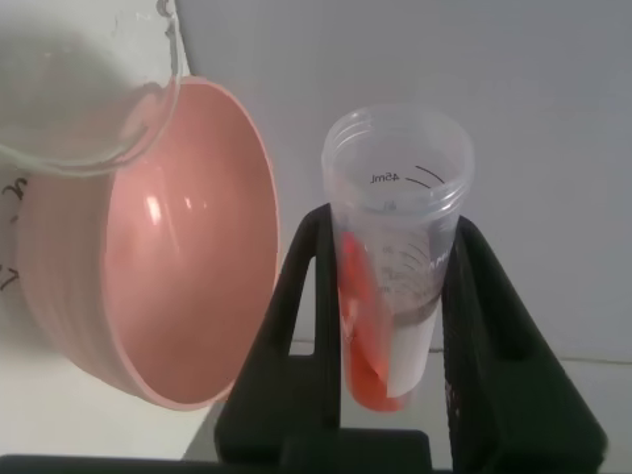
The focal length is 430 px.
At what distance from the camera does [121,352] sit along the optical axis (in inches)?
6.02

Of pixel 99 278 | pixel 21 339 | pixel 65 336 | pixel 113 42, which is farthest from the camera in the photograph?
pixel 113 42

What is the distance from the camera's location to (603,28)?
233 millimetres

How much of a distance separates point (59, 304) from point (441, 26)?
0.808 ft

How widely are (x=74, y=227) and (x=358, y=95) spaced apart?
0.657 feet

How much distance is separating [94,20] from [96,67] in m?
0.02

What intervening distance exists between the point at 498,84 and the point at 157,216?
0.22 meters

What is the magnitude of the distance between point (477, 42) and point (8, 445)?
12.53 inches

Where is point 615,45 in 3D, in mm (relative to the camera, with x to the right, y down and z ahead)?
(176, -113, 236)

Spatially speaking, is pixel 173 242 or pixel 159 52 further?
pixel 159 52

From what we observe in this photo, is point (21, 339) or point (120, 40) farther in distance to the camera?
point (120, 40)

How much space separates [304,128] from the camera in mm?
310

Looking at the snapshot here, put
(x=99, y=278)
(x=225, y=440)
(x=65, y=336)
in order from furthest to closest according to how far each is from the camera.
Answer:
(x=65, y=336) → (x=99, y=278) → (x=225, y=440)

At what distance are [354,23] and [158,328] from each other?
0.22 meters

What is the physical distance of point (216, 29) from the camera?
0.29m

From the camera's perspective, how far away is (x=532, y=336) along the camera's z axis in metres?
0.08

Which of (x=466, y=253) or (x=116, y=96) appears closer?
(x=466, y=253)

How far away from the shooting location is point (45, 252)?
0.524 feet

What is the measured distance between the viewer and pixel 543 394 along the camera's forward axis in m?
0.07

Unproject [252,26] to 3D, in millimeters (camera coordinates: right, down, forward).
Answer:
(-41, -138, 285)

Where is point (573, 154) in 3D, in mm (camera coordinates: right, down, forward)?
(171, -55, 271)

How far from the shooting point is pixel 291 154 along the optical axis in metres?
0.32

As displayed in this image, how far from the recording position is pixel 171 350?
23.2 centimetres
